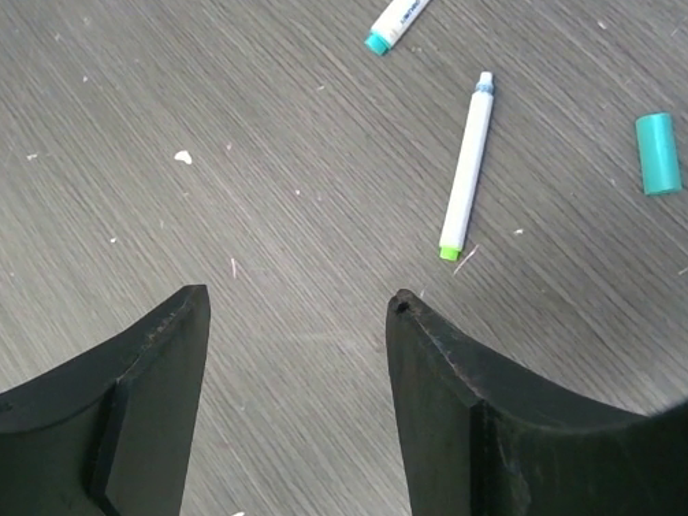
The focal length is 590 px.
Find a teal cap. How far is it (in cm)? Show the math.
Position in the image: (655, 127)
Opposite edges: (652, 113), (663, 193)
Size in pixels = sqrt((663 - 652)**2 + (193 - 113)**2) = 81 px
True size ~ 3.1 cm
Distance = focal length * true size / size in pixels = 590 * 3.1 / 81 = 22.6 cm
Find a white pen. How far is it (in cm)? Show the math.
Position in the image: (454, 229)
Opposite edges: (448, 259), (489, 73)
Size in pixels = sqrt((489 - 448)**2 + (259 - 73)**2) = 190 px
True size ~ 8.1 cm
Distance = focal length * true size / size in pixels = 590 * 8.1 / 190 = 25.2 cm
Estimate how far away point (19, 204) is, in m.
0.354
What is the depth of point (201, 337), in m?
0.144
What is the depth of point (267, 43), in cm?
29.6
